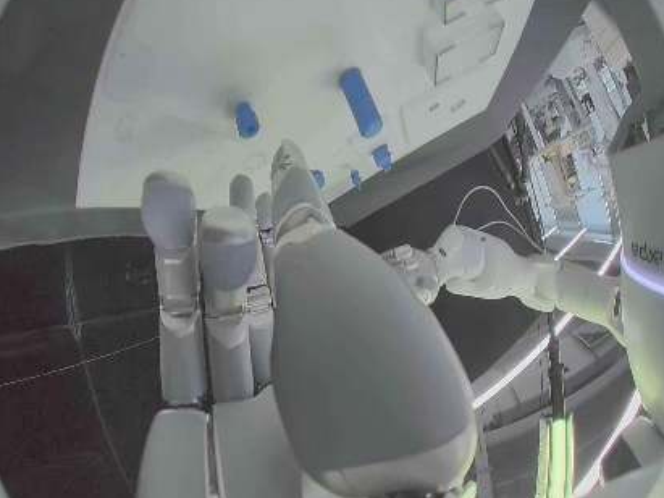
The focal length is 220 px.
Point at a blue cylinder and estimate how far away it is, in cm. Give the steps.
Location: (353, 84)
Edges: (347, 70), (374, 134)
Size in the image = sqrt((374 - 347)^2 + (134 - 70)^2) = 69 px
Actual size ≈ 4.4 cm
Distance from the camera = focal length * actual size / size in the image = 220 * 4.4 / 69 = 14.0 cm
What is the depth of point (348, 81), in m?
0.134
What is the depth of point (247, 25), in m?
0.084
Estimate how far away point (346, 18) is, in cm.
10.2
